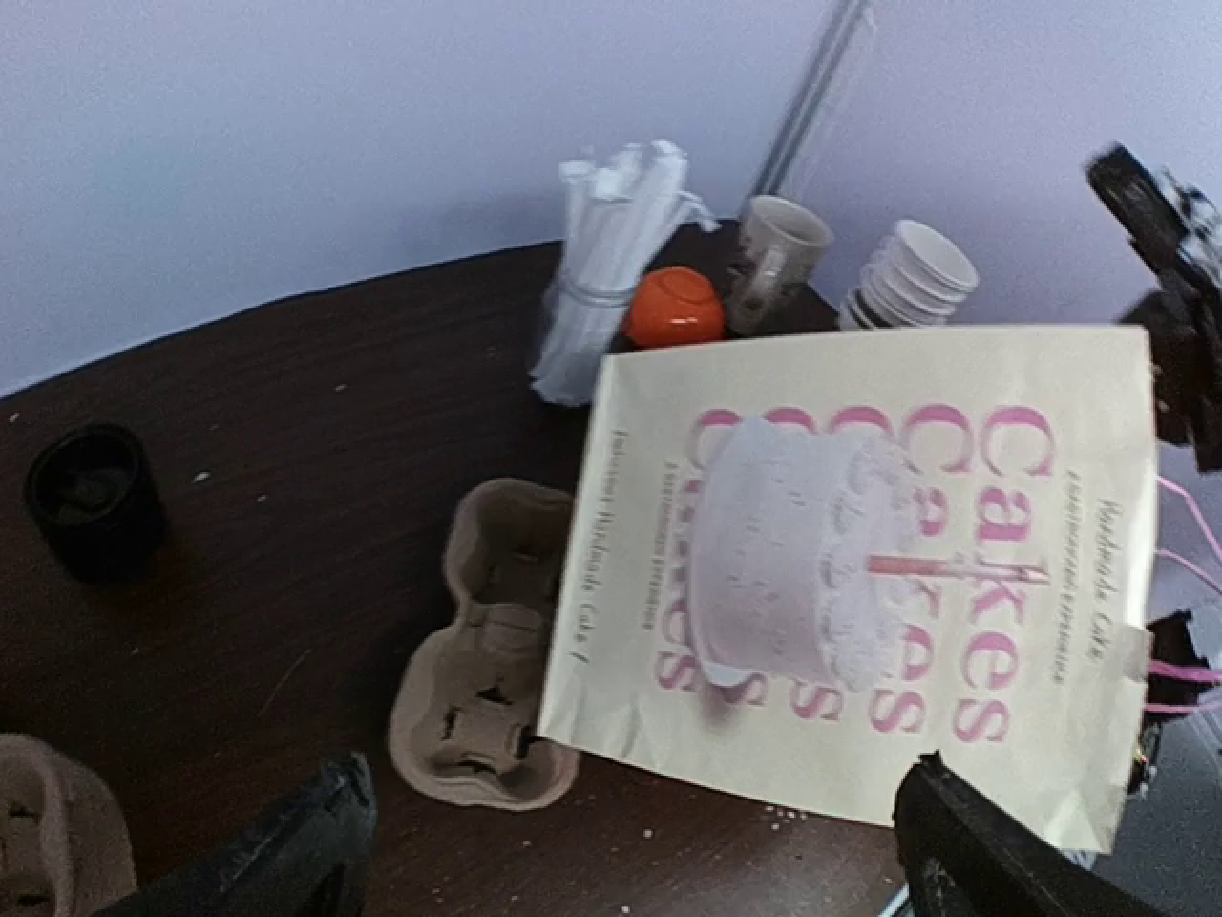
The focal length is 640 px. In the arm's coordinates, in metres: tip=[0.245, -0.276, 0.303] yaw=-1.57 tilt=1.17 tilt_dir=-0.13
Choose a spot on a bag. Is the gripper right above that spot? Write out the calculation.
Bag: at (863, 553)
Where the gripper would land: (492, 894)
Offset right in the image ≈ 0.109 m
Offset up in the image ≈ 0.111 m
Image right, in the arm's axes = (cos(yaw), sin(yaw)) = (cos(-1.57), sin(-1.57)) = (0.001, -1.000)
Image up, in the arm's axes = (-sin(yaw), cos(yaw)) = (1.000, 0.001)
Move = offset right * image right + offset up * image up = 0.109 * (0.001, -1.000) + 0.111 * (1.000, 0.001) = (0.111, -0.109) m
New position = tip + move = (0.245, -0.276) + (0.111, -0.109) = (0.356, -0.385) m
Distance to move = sqrt(0.111^2 + (-0.109)^2) = 0.156 m
Lined up (within 0.02 m)? 0.156 >= 0.02, so no
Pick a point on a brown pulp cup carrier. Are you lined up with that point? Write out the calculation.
Brown pulp cup carrier: at (464, 744)
Where the gripper would land: (492, 894)
Offset right in the image ≈ -0.025 m
Offset up in the image ≈ 0.083 m
Image right, in the arm's axes = (cos(yaw), sin(yaw)) = (cos(-1.57), sin(-1.57)) = (0.001, -1.000)
Image up, in the arm's axes = (-sin(yaw), cos(yaw)) = (1.000, 0.001)
Move = offset right * image right + offset up * image up = -0.025 * (0.001, -1.000) + 0.083 * (1.000, 0.001) = (0.083, 0.025) m
New position = tip + move = (0.245, -0.276) + (0.083, 0.025) = (0.328, -0.251) m
Distance to move = sqrt(0.083^2 + 0.025^2) = 0.087 m
Lined up (within 0.02 m)? 0.087 >= 0.02, so no
